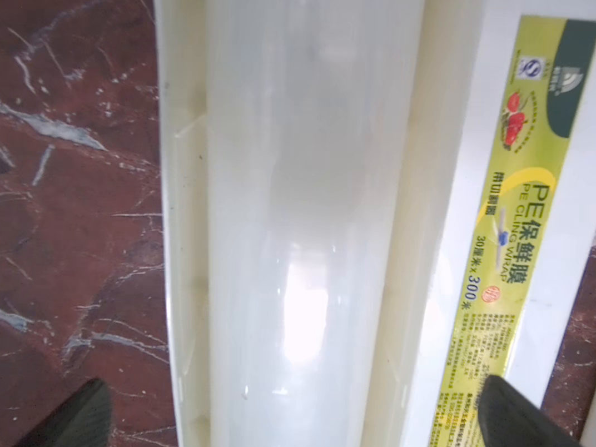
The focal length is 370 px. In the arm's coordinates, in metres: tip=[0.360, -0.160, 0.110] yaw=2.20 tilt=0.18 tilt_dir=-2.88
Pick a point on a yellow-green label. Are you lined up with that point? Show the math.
Yellow-green label: pixel (527, 194)
Where the gripper would land: (280, 230)
Gap right in the image ≈ 0.097 m
Gap up in the image ≈ 0.027 m
Image right, in the arm's axes = (cos(yaw), sin(yaw)) = (cos(2.20), sin(2.20)) = (-0.589, 0.808)
Image up, in the arm's axes = (-sin(yaw), cos(yaw)) = (-0.808, -0.589)
Move = gap right × image right + gap up × image up = 0.097 × (-0.589, 0.808) + 0.027 × (-0.808, -0.589) = (-0.079, 0.062) m
Target = tip + move = (0.360, -0.160) + (-0.079, 0.062) = (0.281, -0.098) m
Distance to move = √((-0.079)² + 0.062²) = 0.100 m
Lined up (within 0.02 m)? 0.100 ≥ 0.02, so no
